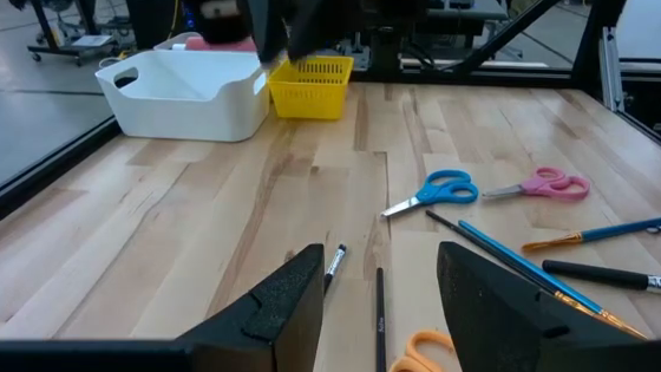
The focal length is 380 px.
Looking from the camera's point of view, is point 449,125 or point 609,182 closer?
point 609,182

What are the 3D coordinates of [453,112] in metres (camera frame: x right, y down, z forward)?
(0.193, -0.114, 0.590)

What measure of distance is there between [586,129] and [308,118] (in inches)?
15.99

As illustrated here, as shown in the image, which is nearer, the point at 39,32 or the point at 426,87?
the point at 426,87

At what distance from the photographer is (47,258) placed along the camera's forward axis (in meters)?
0.326

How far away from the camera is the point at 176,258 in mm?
322

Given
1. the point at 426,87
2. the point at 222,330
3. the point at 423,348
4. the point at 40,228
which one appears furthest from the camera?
the point at 426,87

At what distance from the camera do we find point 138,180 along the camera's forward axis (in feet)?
1.412

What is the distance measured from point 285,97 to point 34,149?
2565 millimetres

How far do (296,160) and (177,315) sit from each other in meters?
0.241

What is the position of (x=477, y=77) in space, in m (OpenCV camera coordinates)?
(0.273, -0.201, 0.698)

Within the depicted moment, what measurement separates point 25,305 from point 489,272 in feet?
1.086

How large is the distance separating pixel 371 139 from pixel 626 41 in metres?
3.959

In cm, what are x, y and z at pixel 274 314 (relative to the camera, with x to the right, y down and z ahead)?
(-1.0, 2.2, 6.6)

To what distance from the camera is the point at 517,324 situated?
0.210ft

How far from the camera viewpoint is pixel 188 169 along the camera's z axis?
1.476ft

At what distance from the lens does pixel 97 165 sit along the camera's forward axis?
461mm

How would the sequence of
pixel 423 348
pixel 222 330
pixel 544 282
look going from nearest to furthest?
pixel 222 330
pixel 423 348
pixel 544 282

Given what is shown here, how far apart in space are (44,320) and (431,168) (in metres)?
0.380

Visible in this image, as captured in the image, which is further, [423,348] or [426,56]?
[426,56]

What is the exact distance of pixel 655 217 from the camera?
35.5 cm

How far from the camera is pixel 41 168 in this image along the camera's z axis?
0.427 m

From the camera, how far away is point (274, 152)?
48.3 centimetres
